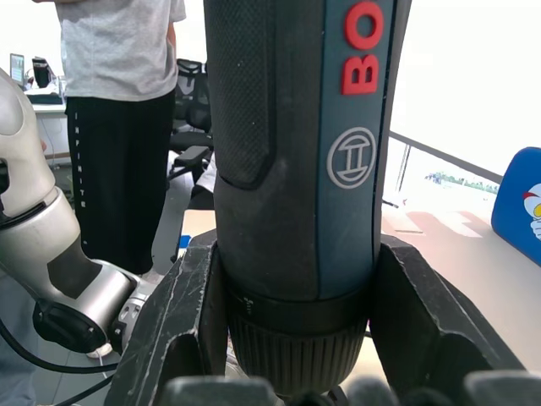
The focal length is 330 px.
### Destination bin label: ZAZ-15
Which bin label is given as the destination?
The destination bin label is ZAZ-15.

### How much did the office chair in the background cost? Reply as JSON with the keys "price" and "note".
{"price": null, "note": "The chair's price can't be told from the photo."}

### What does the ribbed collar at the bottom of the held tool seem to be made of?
It seems to be made of black plastic.

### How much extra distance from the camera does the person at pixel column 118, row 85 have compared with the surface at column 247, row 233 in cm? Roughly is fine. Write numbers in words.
eighty-five centimetres

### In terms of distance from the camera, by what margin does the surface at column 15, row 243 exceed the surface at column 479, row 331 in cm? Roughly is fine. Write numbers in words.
eighteen centimetres

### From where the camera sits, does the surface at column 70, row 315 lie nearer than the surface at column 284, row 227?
no

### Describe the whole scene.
A gripper's dark jaws hold a power tool upright in a bright indoor room. Behind it on the left are a white and grey robot arm, a standing person and a black office chair. On the right are a pale surface, a blue object with a cartoon figure and a bright window area.

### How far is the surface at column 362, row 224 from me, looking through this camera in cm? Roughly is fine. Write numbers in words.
seven centimetres

